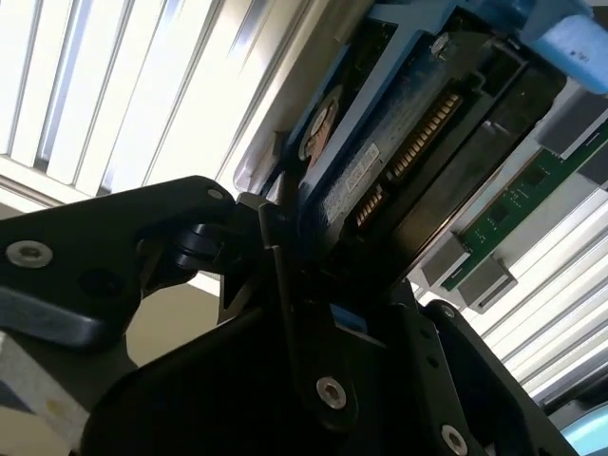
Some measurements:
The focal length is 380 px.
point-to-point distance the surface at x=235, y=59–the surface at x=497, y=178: 17.3 cm
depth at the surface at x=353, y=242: 10.7 cm
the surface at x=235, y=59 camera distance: 20.5 cm
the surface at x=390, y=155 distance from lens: 10.0 cm
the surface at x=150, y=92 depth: 21.5 cm
